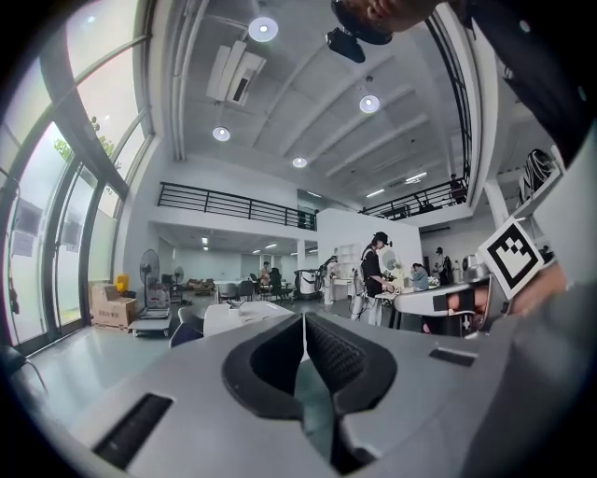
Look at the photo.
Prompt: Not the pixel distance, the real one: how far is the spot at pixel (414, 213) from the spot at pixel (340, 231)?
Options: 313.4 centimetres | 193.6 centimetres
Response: 313.4 centimetres

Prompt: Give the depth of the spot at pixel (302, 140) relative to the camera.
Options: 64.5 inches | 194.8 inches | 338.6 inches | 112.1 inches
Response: 194.8 inches

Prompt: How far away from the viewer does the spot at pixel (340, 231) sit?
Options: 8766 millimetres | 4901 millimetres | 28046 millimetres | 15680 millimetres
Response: 4901 millimetres

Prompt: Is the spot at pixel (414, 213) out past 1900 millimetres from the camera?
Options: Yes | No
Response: Yes

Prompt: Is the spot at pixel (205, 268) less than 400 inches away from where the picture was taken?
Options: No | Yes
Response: Yes

